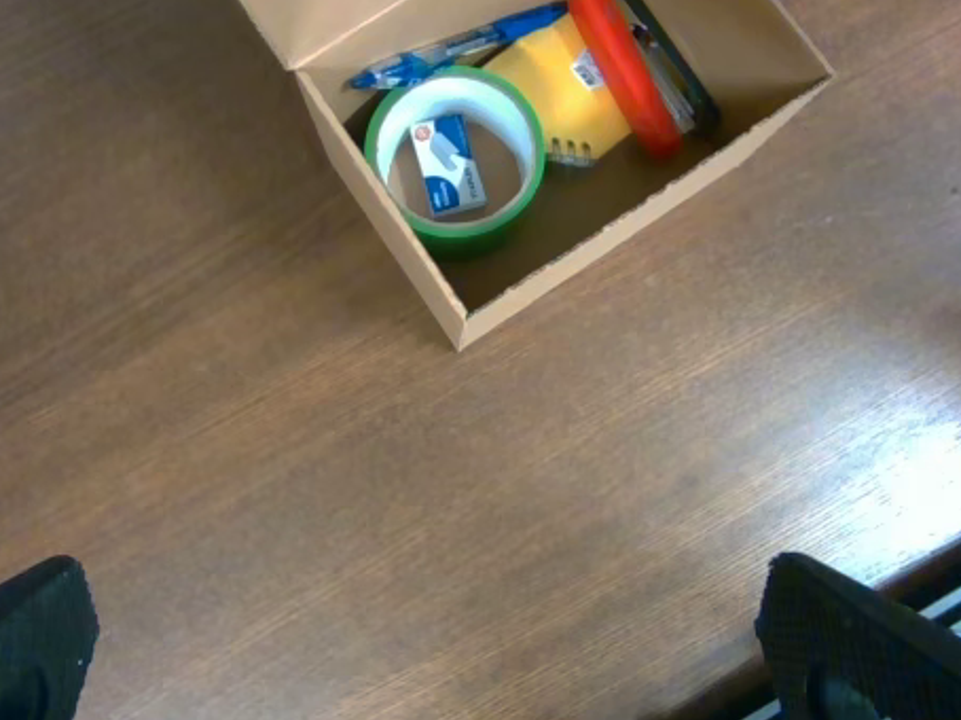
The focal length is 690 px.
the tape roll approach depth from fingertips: 0.309 m
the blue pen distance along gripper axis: 0.291 m
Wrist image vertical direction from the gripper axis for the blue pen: Up
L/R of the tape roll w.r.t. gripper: Right
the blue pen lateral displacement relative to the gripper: 0.011 m to the left
